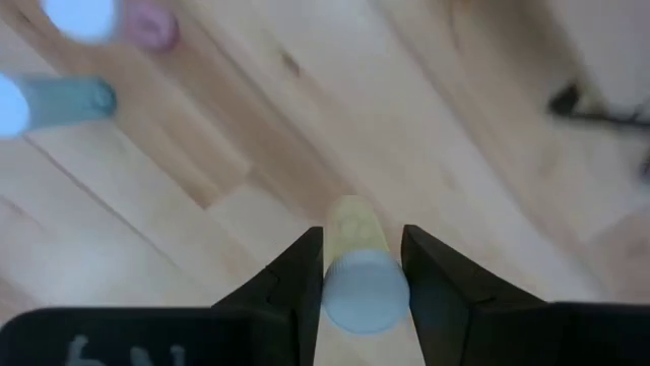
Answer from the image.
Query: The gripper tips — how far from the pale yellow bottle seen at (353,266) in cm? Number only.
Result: 2.1
